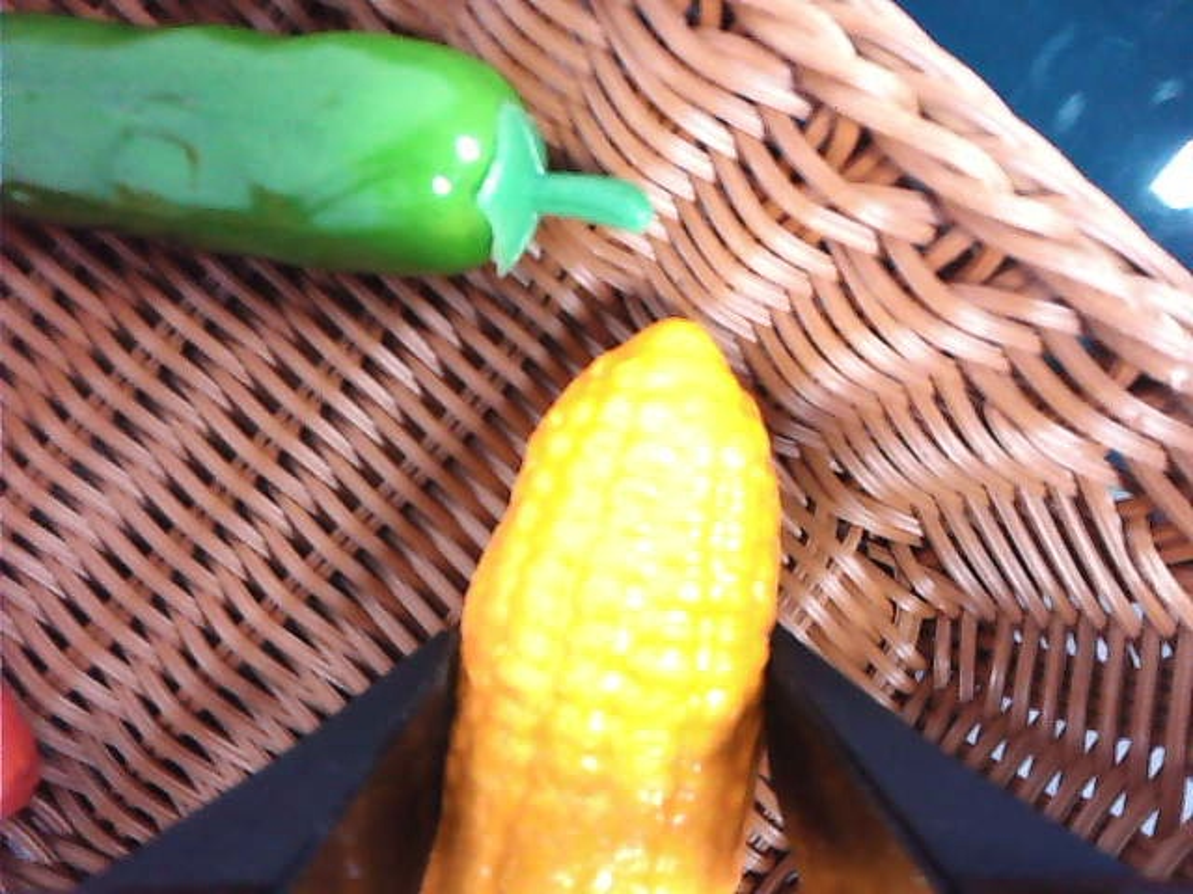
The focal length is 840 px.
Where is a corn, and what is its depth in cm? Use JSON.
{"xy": [619, 606], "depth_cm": 9.8}
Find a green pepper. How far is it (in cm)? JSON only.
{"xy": [332, 149], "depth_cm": 11.1}
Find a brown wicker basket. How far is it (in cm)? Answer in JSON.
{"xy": [263, 455], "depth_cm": 14.6}
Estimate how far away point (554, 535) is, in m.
0.10
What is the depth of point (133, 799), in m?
0.15
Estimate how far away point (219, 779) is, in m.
0.15
